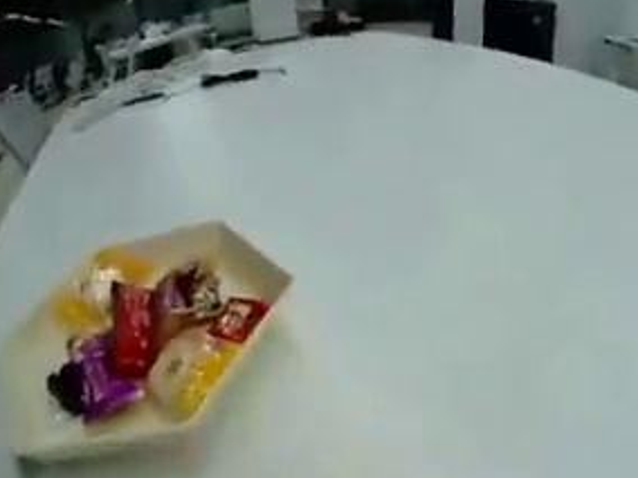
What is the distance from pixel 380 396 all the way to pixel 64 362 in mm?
229

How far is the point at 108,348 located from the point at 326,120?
500 millimetres

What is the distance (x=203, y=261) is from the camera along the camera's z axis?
13.68 inches

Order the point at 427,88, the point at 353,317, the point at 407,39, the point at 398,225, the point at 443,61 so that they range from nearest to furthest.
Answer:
the point at 353,317, the point at 398,225, the point at 427,88, the point at 443,61, the point at 407,39

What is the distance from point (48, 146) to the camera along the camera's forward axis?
100.0cm

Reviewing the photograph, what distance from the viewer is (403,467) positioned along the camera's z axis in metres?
0.201

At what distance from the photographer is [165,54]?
5.017 m

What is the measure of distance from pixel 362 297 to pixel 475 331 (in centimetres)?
8.0

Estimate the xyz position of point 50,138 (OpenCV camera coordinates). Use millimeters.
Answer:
(-709, -300, 1094)

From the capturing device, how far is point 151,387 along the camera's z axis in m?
0.250

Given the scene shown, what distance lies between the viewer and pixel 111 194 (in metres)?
0.583

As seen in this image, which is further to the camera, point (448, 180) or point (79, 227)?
point (79, 227)

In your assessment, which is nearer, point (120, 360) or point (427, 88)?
point (120, 360)

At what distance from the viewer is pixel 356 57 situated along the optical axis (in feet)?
3.943

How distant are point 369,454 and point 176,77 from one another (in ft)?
4.235

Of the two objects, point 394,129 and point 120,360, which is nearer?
point 120,360

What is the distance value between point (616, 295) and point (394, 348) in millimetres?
166

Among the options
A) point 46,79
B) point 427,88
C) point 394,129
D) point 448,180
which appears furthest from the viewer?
point 46,79

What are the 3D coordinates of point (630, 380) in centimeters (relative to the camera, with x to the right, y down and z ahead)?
(17.5, 7.4, 21.9)

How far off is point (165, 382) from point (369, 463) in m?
0.117

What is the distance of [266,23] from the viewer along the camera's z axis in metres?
5.502

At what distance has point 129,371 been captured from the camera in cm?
26.4

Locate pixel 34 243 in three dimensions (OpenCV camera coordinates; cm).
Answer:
(-35.0, -1.6, 51.1)
